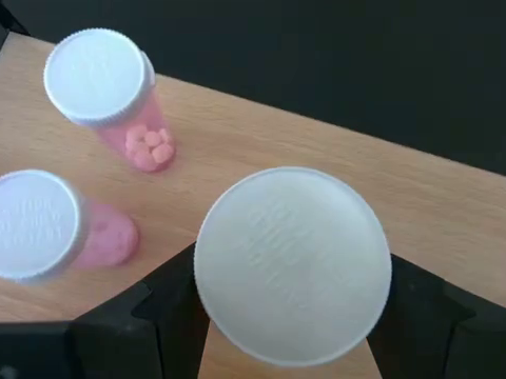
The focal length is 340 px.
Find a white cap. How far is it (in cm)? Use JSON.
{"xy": [98, 72], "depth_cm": 9.0}
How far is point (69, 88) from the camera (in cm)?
8.8
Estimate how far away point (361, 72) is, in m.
0.206
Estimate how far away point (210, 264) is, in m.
0.084
